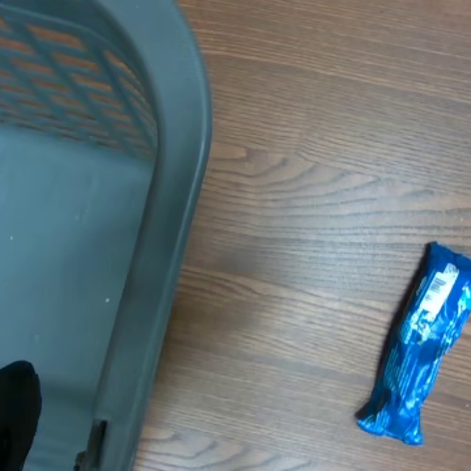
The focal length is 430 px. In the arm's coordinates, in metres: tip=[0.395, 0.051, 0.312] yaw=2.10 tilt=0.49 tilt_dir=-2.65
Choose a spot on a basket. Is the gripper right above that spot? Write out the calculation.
Basket: at (9, 98)
Spot straight below the gripper: (248, 283)
Error right in the picture: about -0.183 m
Error up in the picture: about 0.144 m
Picture right, in the arm's axes = (cos(yaw), sin(yaw)) = (cos(2.10), sin(2.10)) = (-0.505, 0.863)
Picture up, in the arm's axes = (-sin(yaw), cos(yaw)) = (-0.863, -0.505)
Move = error right * picture right + error up * picture up = -0.183 * (-0.505, 0.863) + 0.144 * (-0.863, -0.505) = (-0.032, -0.231) m
Target = tip + move = (0.395, 0.051) + (-0.032, -0.231) = (0.363, -0.180) m
Distance to move = sqrt((-0.032)^2 + (-0.231)^2) = 0.233 m
Lined up (within 0.02 m)? 0.233 >= 0.02, so no
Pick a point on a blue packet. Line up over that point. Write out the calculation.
Blue packet: at (425, 334)
Spot straight below the gripper: (248, 283)
Error right in the picture: about 0.162 m
Error up in the picture: about -0.042 m
Picture right, in the arm's axes = (cos(yaw), sin(yaw)) = (cos(2.10), sin(2.10)) = (-0.505, 0.863)
Picture up, in the arm's axes = (-sin(yaw), cos(yaw)) = (-0.863, -0.505)
Move = error right * picture right + error up * picture up = 0.162 * (-0.505, 0.863) + (-0.042) * (-0.863, -0.505) = (-0.046, 0.161) m
Target = tip + move = (0.395, 0.051) + (-0.046, 0.161) = (0.349, 0.212) m
Distance to move = sqrt((-0.046)^2 + 0.161^2) = 0.167 m
Lined up already (within 0.02 m)? 0.167 >= 0.02, so no
